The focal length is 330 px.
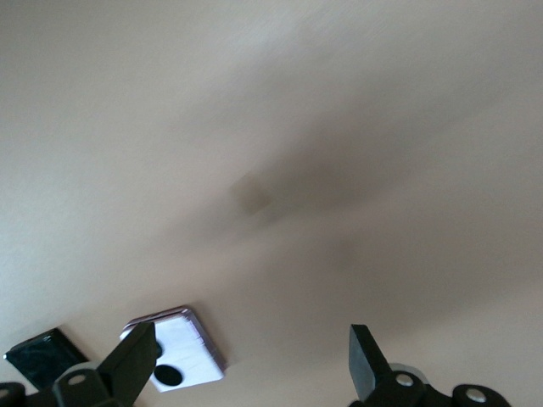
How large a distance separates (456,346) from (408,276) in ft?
0.309

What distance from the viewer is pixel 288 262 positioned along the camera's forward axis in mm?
281

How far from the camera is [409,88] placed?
220mm

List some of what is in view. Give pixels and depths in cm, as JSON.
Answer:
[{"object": "lilac-white phone", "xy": [180, 348], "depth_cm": 31.1}, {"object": "black phone", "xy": [42, 357], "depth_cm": 34.0}]

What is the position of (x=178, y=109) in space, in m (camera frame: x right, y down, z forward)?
(-0.069, -0.070, 0.237)

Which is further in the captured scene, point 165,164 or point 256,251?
point 256,251

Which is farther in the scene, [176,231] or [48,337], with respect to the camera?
[48,337]

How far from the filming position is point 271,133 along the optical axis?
239 mm

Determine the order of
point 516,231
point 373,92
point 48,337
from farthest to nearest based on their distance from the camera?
point 48,337
point 516,231
point 373,92

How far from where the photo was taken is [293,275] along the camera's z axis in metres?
0.287

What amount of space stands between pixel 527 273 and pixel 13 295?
18.52 inches

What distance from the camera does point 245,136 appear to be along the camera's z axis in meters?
0.241

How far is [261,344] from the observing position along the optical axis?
1.057 ft

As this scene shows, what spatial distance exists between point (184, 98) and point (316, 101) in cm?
9.4

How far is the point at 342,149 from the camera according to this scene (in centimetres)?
24.0

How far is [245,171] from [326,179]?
2.43 inches

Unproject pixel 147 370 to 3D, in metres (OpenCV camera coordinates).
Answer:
(-0.055, 0.071, 0.142)

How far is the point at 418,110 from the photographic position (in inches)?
8.86
